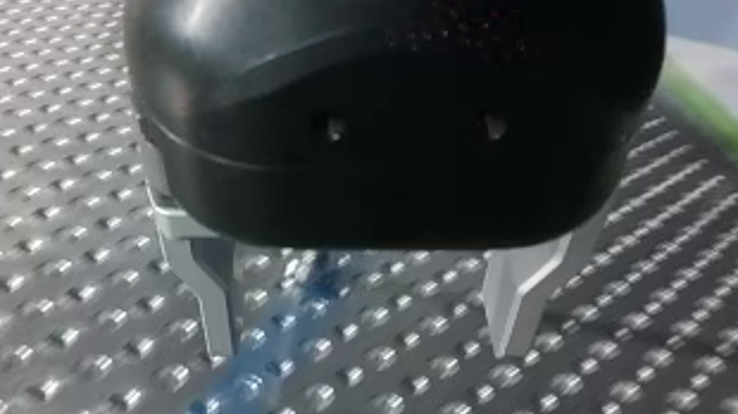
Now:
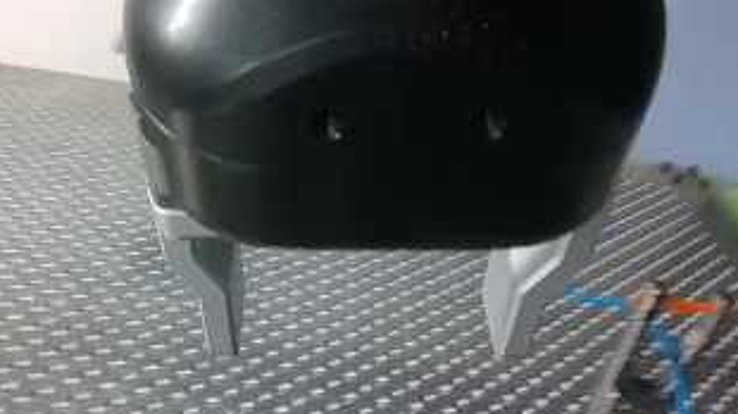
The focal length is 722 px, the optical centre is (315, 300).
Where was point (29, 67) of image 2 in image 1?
out of view
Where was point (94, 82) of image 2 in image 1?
out of view
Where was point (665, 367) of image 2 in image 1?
hidden
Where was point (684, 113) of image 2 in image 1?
out of view
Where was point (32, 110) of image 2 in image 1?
out of view
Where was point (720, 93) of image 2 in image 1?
out of view
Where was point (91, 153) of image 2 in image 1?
out of view
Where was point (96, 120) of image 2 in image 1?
out of view
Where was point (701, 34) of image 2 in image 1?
out of view
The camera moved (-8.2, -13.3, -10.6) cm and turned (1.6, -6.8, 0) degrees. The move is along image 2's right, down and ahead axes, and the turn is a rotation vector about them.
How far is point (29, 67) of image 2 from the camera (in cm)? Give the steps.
Match in image 1: out of view, so can't triangulate
Depth ≈ 79.3 cm
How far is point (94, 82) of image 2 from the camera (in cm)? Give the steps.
Match in image 1: out of view, so can't triangulate
Depth ≈ 78.3 cm
